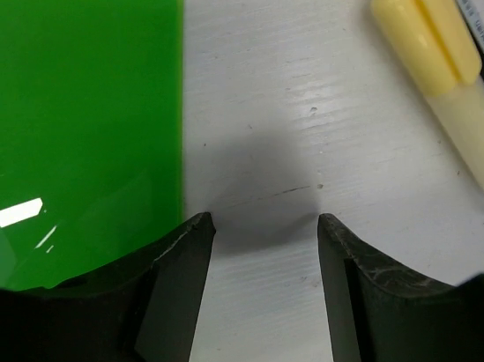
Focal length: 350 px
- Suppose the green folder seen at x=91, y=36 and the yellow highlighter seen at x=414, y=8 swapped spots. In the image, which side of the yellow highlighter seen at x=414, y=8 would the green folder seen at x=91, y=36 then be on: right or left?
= right
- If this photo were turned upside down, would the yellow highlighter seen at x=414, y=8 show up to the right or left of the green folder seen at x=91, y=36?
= left
